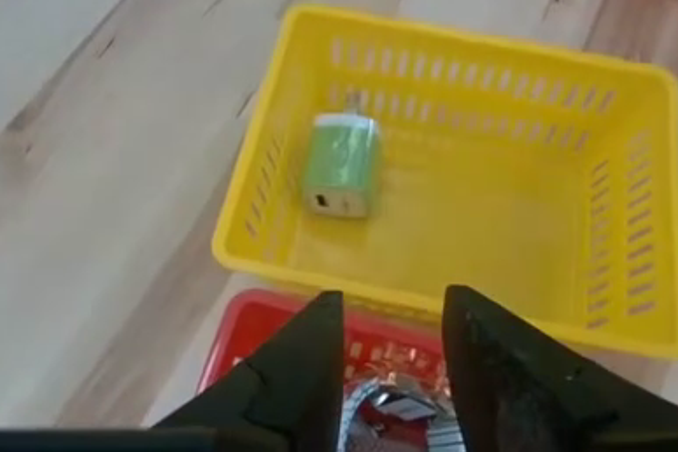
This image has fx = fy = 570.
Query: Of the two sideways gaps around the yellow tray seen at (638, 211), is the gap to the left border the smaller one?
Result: No
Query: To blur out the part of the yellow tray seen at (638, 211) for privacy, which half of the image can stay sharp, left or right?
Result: Left
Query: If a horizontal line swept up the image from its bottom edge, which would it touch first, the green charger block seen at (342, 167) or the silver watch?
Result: The silver watch
